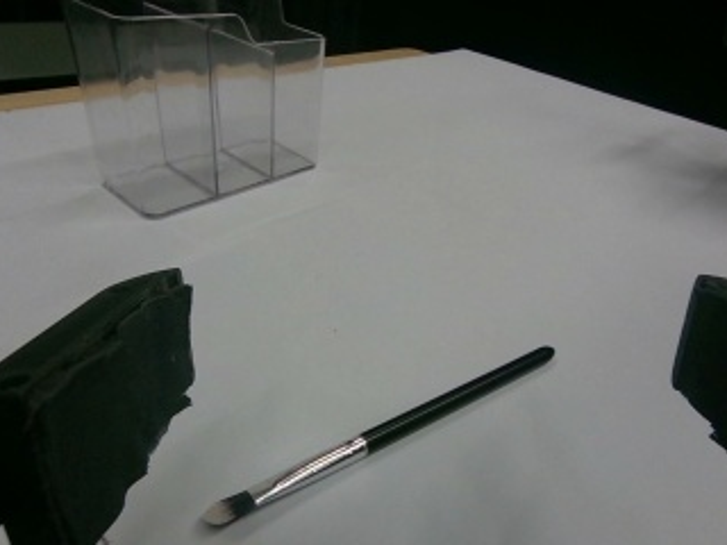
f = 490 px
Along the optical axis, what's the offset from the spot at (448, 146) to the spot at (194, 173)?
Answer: approximately -138 mm
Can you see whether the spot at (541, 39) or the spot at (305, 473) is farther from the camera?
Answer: the spot at (541, 39)
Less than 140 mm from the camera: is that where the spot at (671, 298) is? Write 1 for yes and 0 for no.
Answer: 0
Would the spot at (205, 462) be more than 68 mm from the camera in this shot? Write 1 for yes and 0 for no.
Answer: 1
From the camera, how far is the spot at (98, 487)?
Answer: approximately 65 mm
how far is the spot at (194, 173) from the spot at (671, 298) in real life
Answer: approximately 281 mm
